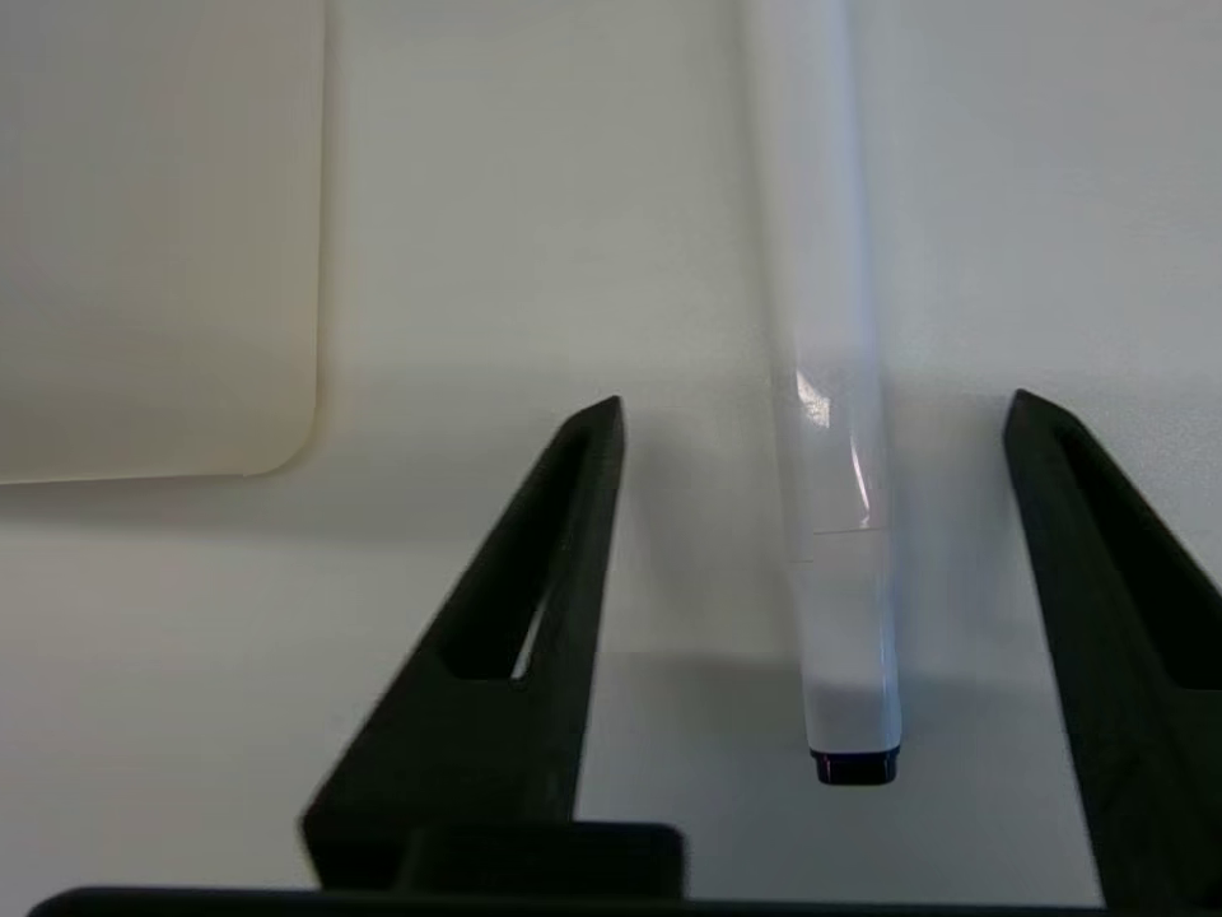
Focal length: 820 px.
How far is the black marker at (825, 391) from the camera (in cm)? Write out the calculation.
Real size ≈ 1.8 cm
Endpoints: (786, 394), (881, 387)
Size in pixels = √((881 − 786)² + (394 − 387)²) = 95 px
Depth = focal length × real size / size in pixels = 820 × 1.8 / 95 = 15.5 cm
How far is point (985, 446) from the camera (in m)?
0.152
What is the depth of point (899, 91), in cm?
15.9
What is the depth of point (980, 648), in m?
0.149
